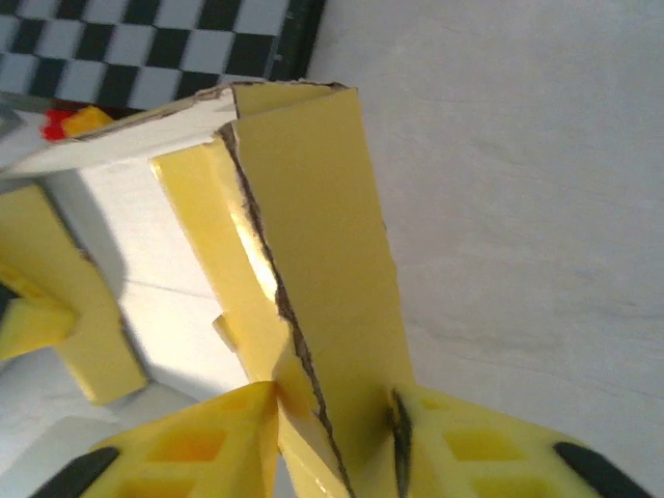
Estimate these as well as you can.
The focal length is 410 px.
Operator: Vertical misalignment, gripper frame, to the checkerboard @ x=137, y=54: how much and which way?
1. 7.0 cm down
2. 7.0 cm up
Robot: 2.
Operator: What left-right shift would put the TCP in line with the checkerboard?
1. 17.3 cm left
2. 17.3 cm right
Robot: 1.
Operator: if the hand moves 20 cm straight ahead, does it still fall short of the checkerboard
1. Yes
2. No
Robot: 1.
